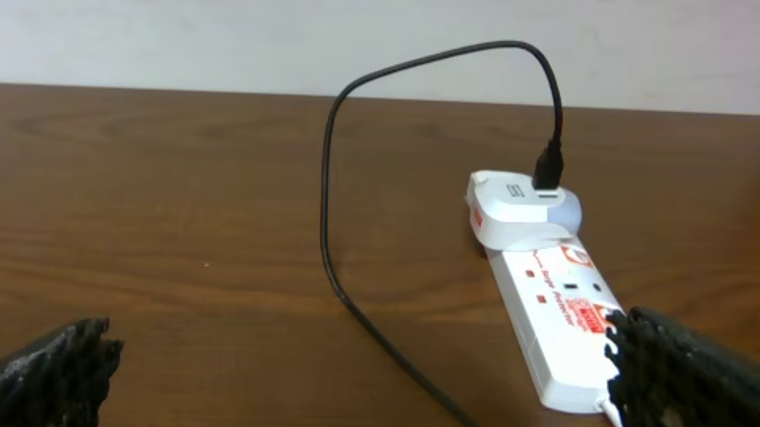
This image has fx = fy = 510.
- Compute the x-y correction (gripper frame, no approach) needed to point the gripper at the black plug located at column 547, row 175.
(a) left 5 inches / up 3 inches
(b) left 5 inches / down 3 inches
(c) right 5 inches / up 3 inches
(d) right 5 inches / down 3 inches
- d
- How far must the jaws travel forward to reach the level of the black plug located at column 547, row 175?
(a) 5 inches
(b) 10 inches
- b
